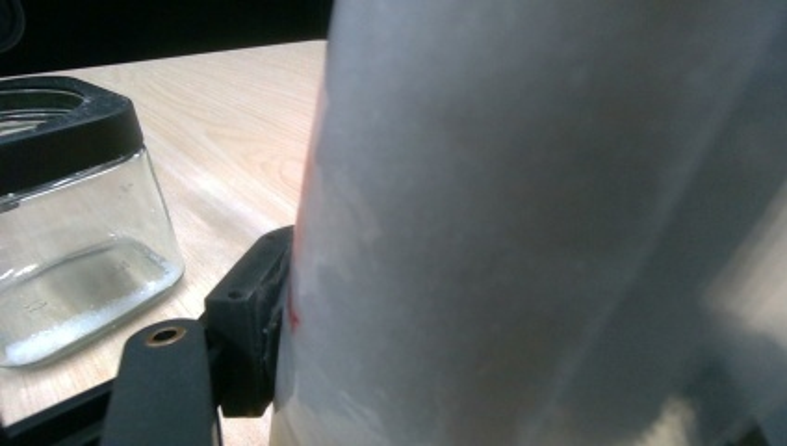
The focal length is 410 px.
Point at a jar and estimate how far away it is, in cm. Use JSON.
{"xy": [91, 261], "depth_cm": 14.7}
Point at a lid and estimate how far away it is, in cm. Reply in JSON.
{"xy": [69, 125], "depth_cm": 12.3}
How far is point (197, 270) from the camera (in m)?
0.196
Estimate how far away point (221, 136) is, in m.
0.332
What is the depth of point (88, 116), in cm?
13.0
